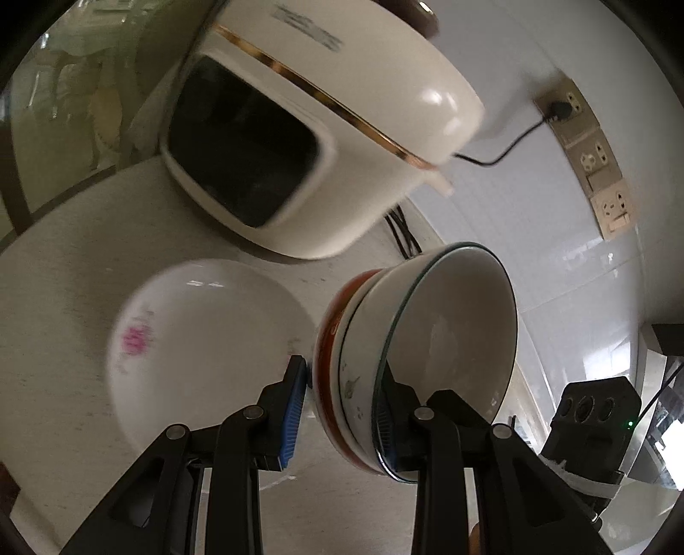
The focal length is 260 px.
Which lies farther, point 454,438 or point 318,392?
point 318,392

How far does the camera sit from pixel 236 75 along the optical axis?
103 mm

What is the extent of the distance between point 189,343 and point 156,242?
0.088 m

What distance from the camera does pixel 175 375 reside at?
0.494 feet

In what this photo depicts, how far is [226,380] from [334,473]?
0.123 metres

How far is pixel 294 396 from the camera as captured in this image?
9.1cm

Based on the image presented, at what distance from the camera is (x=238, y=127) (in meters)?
0.128

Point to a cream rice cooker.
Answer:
(321, 141)

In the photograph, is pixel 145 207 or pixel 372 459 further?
pixel 145 207

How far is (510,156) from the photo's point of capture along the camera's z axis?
0.301 meters

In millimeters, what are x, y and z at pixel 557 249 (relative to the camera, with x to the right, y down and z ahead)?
(389, -70, 340)

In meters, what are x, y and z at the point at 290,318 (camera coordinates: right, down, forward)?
(-0.040, 0.025, 0.233)

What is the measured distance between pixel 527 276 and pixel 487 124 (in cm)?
27.4

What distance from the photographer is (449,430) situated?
6.5 cm

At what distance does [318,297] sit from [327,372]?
0.568 feet

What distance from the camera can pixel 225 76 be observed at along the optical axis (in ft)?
0.340

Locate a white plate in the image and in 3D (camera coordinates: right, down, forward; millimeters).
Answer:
(193, 342), at (-103, 38, 171)

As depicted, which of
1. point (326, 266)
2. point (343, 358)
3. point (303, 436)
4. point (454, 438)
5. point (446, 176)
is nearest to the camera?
point (454, 438)

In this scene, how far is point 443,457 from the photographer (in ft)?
0.181
